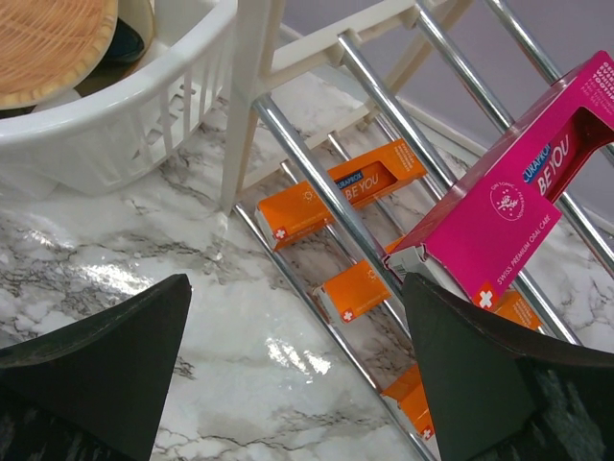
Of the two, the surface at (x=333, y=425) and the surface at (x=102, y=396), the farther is the surface at (x=333, y=425).
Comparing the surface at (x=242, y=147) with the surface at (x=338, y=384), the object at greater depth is the surface at (x=338, y=384).
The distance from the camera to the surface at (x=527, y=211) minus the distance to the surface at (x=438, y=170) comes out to -1.5 in.
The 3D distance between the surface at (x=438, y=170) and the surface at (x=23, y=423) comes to 7.0 in.
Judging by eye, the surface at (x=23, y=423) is 2.6 in from the camera.
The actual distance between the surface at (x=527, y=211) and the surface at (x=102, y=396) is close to 6.2 in.
